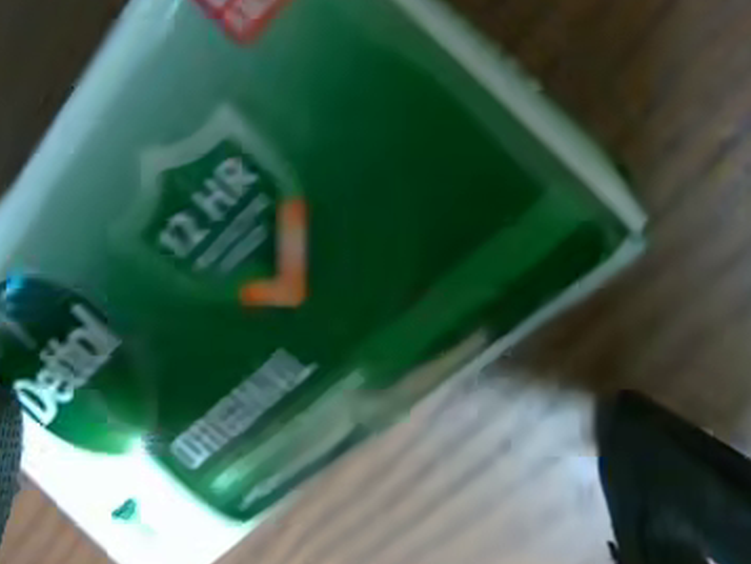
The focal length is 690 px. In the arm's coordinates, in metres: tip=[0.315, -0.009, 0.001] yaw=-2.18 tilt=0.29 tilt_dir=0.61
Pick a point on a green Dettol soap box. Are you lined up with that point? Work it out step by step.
Green Dettol soap box: pixel (312, 205)
Where the gripper would land: (301, 443)
Offset right in the picture ≈ 0.003 m
Offset up in the picture ≈ 0.039 m
Picture right, in the arm's axes = (cos(yaw), sin(yaw)) = (cos(-2.18), sin(-2.18)) = (-0.572, -0.820)
Picture up, in the arm's axes = (-sin(yaw), cos(yaw)) = (0.820, -0.572)
Move = offset right * picture right + offset up * picture up = 0.003 * (-0.572, -0.820) + 0.039 * (0.820, -0.572) = (0.030, -0.025) m
New position = tip + move = (0.315, -0.009) + (0.030, -0.025) = (0.345, -0.034) m
Length of the move = sqrt(0.030^2 + (-0.025)^2) = 0.039 m
Lined up (within 0.02 m)? 0.039 >= 0.02, so no
